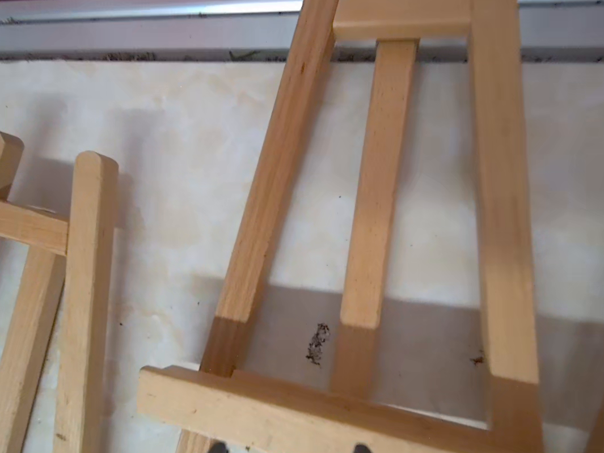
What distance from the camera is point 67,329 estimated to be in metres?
0.20

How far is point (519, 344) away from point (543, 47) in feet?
0.50

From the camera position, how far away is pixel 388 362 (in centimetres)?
19.6

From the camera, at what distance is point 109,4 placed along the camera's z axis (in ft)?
0.93

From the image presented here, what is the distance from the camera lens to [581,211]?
0.19 meters

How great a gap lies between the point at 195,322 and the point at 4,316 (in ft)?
0.45

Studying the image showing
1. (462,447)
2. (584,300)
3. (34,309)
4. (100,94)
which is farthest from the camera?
(100,94)

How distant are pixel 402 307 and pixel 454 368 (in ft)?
0.12

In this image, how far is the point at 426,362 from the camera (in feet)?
0.63

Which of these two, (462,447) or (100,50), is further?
(100,50)

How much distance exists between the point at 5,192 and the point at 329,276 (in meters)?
0.20

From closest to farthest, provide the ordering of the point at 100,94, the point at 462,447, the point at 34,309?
the point at 462,447 < the point at 34,309 < the point at 100,94

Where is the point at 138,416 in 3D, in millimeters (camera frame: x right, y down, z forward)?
(-97, 105, 213)

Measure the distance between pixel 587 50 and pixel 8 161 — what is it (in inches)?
12.91

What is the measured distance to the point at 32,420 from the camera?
0.22m

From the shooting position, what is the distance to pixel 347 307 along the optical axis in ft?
0.62

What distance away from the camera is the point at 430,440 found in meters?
0.14

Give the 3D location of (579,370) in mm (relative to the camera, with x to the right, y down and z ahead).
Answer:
(129, 63, 181)

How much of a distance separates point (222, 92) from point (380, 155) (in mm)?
105

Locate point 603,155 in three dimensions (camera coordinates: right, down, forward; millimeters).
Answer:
(145, -31, 195)

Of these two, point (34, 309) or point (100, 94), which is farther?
point (100, 94)

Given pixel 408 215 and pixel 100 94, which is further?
pixel 100 94

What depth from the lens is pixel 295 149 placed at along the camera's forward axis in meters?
0.19
